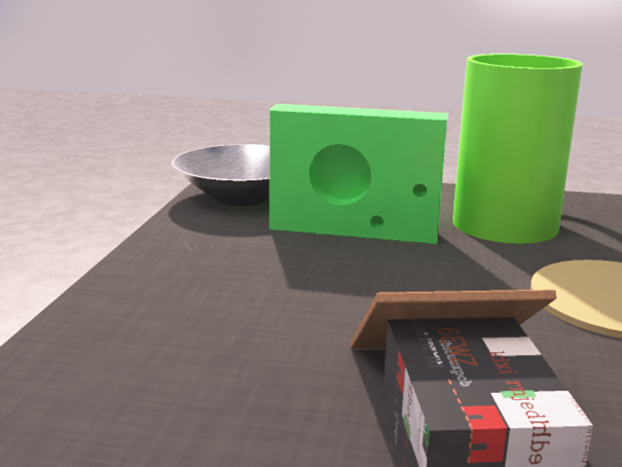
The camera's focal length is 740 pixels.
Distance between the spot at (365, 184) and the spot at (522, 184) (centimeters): 10
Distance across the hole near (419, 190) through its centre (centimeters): 1
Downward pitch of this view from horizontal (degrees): 21
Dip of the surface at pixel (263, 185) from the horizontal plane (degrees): 46
